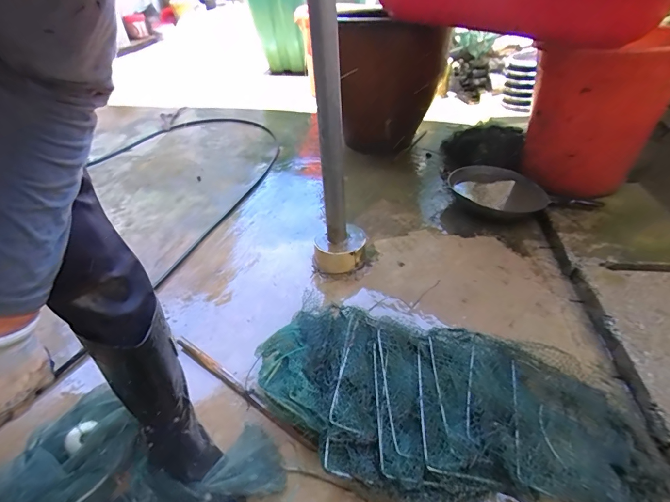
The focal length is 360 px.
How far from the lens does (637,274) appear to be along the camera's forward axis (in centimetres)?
97.5

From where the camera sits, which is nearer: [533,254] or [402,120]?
[533,254]

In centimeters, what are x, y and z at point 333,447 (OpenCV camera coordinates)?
(-0.3, 34.1, 62.6)

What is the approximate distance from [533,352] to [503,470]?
11.19 inches

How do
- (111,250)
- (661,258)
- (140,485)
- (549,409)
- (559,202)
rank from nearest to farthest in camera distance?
1. (111,250)
2. (140,485)
3. (549,409)
4. (661,258)
5. (559,202)

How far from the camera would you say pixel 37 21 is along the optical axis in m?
0.25

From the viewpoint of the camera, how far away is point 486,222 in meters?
1.23

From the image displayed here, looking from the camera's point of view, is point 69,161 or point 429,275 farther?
point 429,275

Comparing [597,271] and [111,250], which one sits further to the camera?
[597,271]

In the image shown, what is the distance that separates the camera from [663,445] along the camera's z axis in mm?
688

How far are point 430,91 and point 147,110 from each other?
1.55 meters

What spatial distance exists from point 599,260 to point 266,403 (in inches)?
38.53

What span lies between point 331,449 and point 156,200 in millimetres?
1120

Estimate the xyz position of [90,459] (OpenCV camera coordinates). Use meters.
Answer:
(-0.431, 0.367, 0.636)

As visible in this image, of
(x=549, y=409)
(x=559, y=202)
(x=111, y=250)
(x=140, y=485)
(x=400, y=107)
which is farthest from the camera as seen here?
(x=400, y=107)

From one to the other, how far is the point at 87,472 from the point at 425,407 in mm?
608

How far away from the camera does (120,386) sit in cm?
53.6

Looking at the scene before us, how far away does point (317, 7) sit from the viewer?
0.70 meters

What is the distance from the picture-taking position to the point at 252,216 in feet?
4.31

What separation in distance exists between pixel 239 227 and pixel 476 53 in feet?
5.56

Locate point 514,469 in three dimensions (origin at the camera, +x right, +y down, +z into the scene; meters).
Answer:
(0.314, 0.382, 0.630)

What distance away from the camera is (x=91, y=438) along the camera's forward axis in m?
0.66

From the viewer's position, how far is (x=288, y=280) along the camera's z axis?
3.456ft
